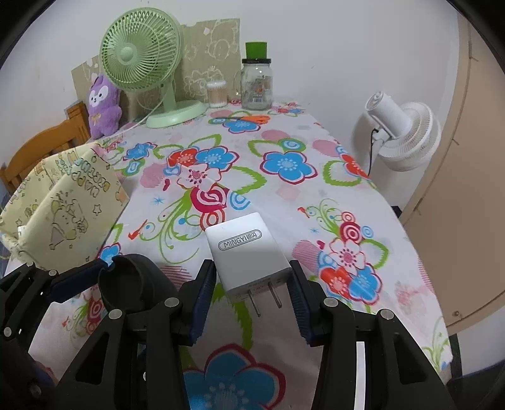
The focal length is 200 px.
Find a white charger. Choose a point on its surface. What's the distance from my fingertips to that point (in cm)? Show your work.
Where the fingertips would meet: pixel (252, 269), depth ≈ 12.9 cm
White charger: pixel (248, 251), depth ≈ 10.9 cm
Forward = object depth - fingertip depth = 10.9 - 12.9 = -2.0 cm
Right of the fingertips ≈ -0.2 cm
Down from the fingertips ≈ -1.6 cm
Straight-line distance = √(forward² + right² + down²) = √((-2.0)² + (-0.2)² + (-1.6)²) = 2.6 cm
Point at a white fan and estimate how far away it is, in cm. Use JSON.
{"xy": [404, 133], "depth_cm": 43.9}
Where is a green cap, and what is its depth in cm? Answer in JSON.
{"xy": [256, 50], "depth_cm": 33.2}
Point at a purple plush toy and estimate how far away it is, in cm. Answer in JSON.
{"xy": [104, 108], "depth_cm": 38.3}
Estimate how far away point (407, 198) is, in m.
0.960
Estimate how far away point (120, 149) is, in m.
0.351
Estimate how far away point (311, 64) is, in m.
0.460
